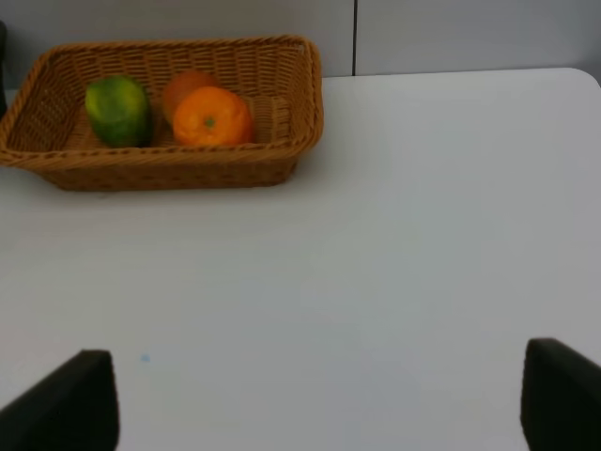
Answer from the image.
est. distance the spot at <448, 204> to the light basket at pixel <170, 169> (cm) = 26
est. distance the spot at <535, 232> to the spot at <407, 405> (cm) = 21
est. distance the spot at <222, 436> to the spot at <451, 306> (cm) = 20
est. distance the spot at <351, 211> to the spot at <471, 39> (cm) = 28
the light basket at pixel <170, 169> depth (from camera) (cm) = 51
farther object (the spot at <535, 232> | the spot at <407, 405>) = spot at <535, 232>
